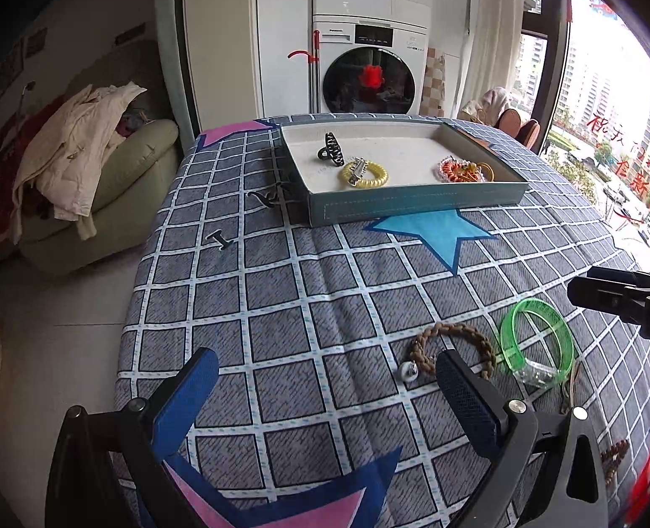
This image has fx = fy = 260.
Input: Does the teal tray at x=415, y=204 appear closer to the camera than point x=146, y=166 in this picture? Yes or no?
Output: yes
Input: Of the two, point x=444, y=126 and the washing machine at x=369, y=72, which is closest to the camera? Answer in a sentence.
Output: Point x=444, y=126 is closest.
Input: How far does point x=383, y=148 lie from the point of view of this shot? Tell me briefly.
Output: Depth: 13.7 inches.
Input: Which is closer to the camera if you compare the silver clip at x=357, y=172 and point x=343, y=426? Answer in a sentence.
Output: It looks like point x=343, y=426 is nearer.
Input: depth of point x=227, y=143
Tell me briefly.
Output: Looks like 15.3 inches.
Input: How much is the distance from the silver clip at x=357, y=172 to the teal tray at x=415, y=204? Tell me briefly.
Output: Approximately 2.9 inches.
